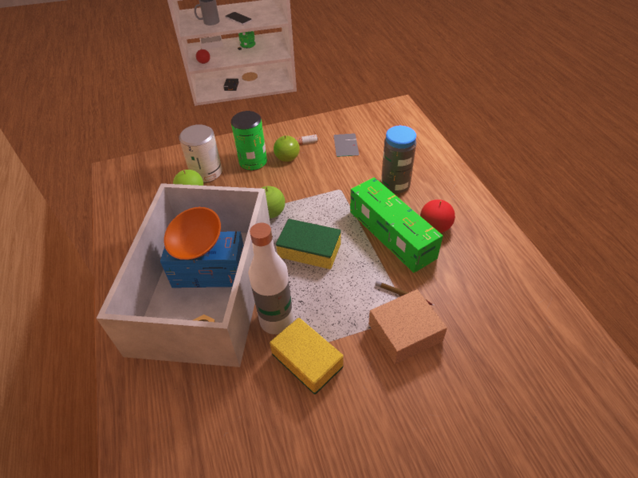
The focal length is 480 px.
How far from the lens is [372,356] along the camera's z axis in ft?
2.619

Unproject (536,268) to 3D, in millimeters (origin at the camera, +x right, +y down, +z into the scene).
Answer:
(406, 56, 907)

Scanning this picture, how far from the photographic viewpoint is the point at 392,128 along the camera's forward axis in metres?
0.982

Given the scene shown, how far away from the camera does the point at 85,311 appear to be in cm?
128.6

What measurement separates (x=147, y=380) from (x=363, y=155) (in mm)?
676

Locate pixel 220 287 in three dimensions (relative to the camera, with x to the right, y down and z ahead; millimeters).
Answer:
(-182, 91, 897)

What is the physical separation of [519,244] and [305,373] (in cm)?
50.1

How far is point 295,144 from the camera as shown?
3.629ft

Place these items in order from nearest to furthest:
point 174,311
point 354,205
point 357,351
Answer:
point 357,351
point 174,311
point 354,205

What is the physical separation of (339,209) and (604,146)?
1.872 metres

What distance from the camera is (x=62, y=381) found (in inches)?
40.09

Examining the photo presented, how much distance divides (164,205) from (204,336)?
12.15 inches

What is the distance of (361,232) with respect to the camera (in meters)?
0.982

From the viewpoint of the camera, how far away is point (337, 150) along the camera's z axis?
1160mm

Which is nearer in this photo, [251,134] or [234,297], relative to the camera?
[234,297]

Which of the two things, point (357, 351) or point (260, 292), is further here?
point (357, 351)

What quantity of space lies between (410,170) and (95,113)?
7.259 feet

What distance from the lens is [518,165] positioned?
2236 millimetres

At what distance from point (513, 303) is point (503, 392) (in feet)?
0.565

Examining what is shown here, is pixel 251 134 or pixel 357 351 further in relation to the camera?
pixel 251 134

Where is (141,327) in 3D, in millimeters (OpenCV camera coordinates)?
(-267, 134, 729)

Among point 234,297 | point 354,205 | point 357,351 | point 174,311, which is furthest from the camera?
point 354,205

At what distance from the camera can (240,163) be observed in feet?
3.668
